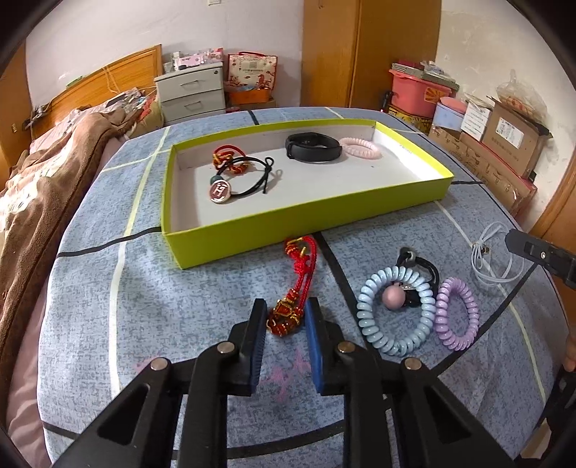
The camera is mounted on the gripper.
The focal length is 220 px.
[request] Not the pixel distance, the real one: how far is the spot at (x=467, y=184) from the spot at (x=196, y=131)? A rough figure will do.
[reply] approximately 43 cm
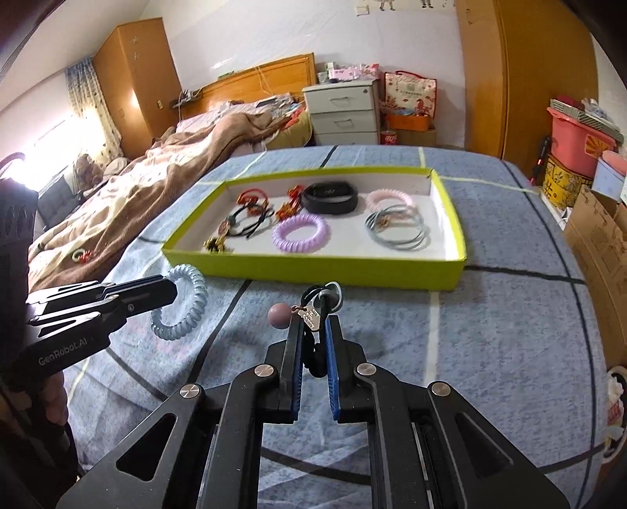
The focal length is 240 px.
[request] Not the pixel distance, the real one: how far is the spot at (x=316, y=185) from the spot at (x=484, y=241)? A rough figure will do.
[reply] approximately 19 cm
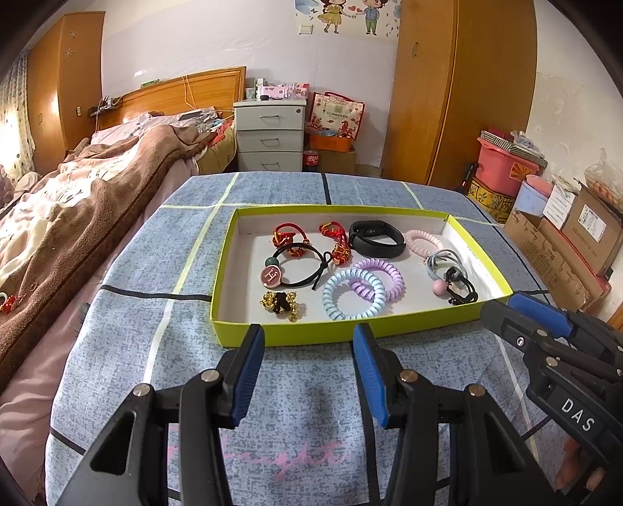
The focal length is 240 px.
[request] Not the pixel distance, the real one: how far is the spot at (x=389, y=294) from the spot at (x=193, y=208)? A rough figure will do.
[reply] approximately 28 cm
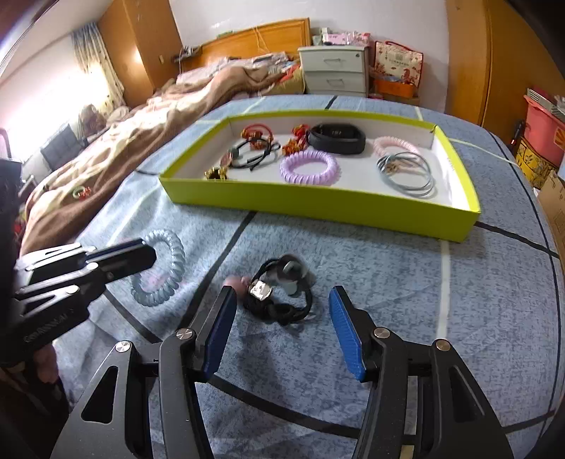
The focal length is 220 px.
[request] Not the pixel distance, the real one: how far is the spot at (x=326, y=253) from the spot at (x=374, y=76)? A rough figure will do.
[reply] approximately 156 cm
